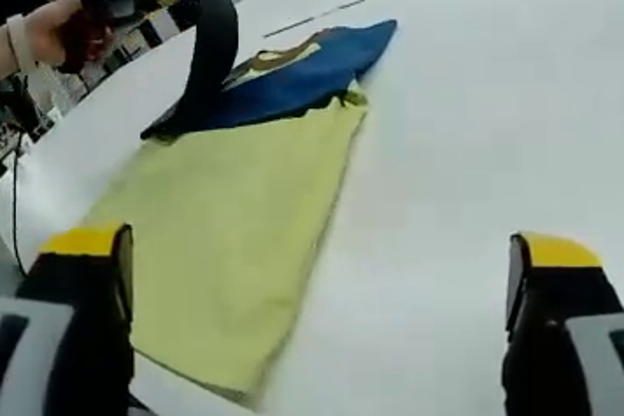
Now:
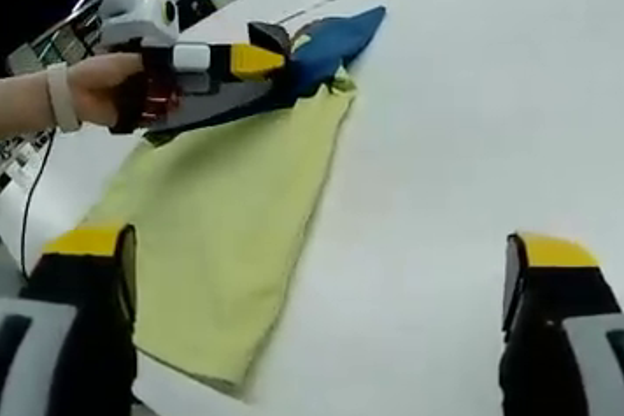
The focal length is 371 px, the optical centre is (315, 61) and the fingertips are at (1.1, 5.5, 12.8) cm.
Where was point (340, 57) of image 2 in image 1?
[352, 70]
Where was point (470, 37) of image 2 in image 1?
[483, 55]
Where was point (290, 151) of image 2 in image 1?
[301, 162]
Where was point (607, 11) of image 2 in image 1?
[616, 36]
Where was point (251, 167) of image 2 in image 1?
[260, 175]
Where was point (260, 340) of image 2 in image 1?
[273, 350]
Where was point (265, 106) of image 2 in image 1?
[274, 113]
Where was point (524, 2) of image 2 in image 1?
[536, 23]
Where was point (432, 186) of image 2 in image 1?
[443, 203]
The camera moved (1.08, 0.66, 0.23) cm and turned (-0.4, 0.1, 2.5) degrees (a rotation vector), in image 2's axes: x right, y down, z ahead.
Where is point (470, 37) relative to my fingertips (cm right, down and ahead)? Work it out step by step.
In image 1: (483, 55)
Lens distortion: too large to triangulate
Depth by eye ≈ 27.2 cm
Right of the camera ≈ 12.2 cm
Down from the camera ≈ -1.9 cm
From the fingertips = (right, down, depth) − fingertips = (12.2, -1.9, 27.2) − (1.1, 5.5, 12.8) = (11.1, -7.4, 14.4) cm
Would closing now pinch that exact spot? no
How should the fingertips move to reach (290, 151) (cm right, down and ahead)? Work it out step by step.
In image 1: (301, 162)
Lens distortion: small
Without the rotation = (301, 162) rotated by (0.4, -0.1, -2.5) degrees = (305, 160)
Disparity in x = 305 − 290 = 15 px
Pixels from centre = 305 − 315 = -10 px
Depth = (focal length × move right − pixels from centre × move ahead) ÷ disparity = (371 × 1.08 − (-10) × 0.23) ÷ 15 = (400.68 − (-2.3)) ÷ 15 = 402.98 ÷ 15 = 26.9 cm
Right of the camera ≈ -1.9 cm
Down from the camera ≈ 6.7 cm
From the fingertips = (right, down, depth) − fingertips = (-1.9, 6.7, 26.9) − (1.1, 5.5, 12.8) = (-3.0, 1.2, 14.1) cm
Would closing now pinch that exact spot? no
